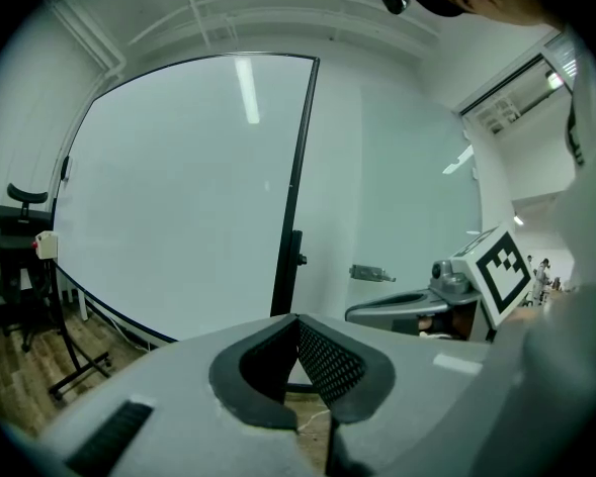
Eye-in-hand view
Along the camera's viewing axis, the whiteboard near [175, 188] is 11.0 inches out.
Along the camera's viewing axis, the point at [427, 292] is 5.7 inches out.
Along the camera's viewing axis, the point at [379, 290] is 29.9 inches out.
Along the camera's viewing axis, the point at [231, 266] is 11.4 inches out.
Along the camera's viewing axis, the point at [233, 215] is 11.5 inches out.
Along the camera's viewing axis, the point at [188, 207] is 11.1 inches out.
